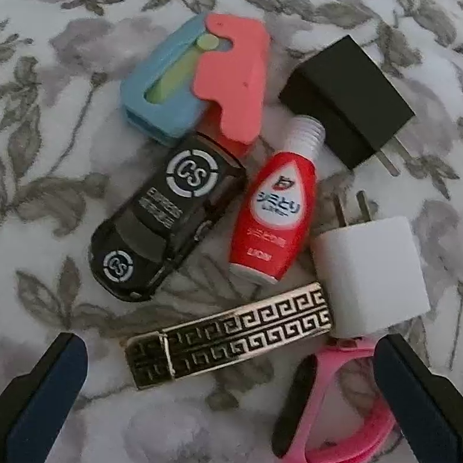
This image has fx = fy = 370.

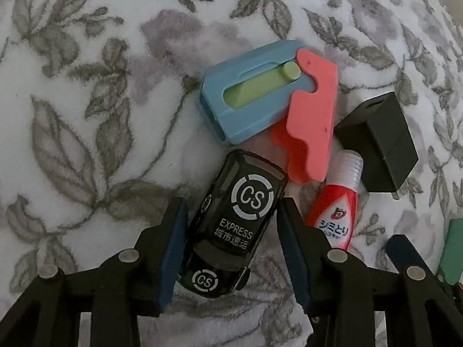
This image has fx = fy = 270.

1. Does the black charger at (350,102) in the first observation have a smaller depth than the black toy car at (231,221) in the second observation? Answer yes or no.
No
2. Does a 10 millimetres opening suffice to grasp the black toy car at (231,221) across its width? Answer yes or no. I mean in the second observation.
No
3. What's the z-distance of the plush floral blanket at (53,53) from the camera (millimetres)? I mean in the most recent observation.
114 millimetres
